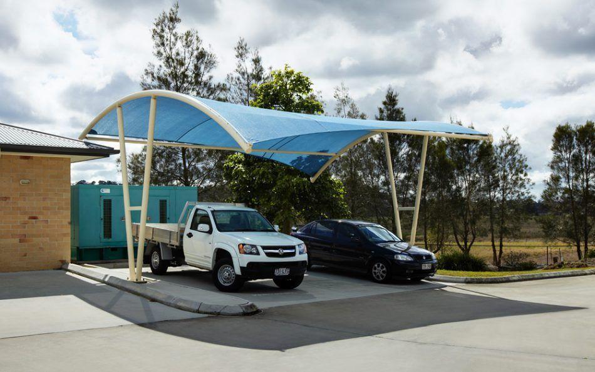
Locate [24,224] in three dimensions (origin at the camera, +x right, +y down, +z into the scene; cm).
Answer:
(-702, 99, 1420)

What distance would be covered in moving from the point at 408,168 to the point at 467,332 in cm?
2673

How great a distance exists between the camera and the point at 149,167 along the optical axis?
1203 centimetres

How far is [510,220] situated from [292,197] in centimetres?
1995

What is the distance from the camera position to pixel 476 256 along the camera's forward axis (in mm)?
21266

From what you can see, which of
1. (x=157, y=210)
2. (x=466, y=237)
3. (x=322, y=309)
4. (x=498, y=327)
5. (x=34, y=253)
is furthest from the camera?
(x=466, y=237)

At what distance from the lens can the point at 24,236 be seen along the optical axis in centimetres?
1417

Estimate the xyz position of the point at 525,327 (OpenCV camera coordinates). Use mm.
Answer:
(3568, 2213, 8664)

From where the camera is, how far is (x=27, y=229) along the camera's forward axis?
14234 mm

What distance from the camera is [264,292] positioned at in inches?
482

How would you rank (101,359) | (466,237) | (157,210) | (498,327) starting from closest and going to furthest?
(101,359), (498,327), (157,210), (466,237)

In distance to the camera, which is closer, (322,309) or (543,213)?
(322,309)

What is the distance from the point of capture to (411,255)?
14.0m

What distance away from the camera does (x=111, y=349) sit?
6996 millimetres

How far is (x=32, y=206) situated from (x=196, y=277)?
182 inches

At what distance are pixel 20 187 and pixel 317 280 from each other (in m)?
7.99

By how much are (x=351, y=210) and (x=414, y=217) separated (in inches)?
736

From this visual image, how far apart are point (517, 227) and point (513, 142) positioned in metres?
5.55

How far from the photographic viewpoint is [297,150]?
17.1 metres

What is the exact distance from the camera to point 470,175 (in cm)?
3606

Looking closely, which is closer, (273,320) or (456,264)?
(273,320)

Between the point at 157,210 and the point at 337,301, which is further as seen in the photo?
the point at 157,210

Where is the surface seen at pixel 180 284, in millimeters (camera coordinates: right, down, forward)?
(-2743, 2290, 12914)
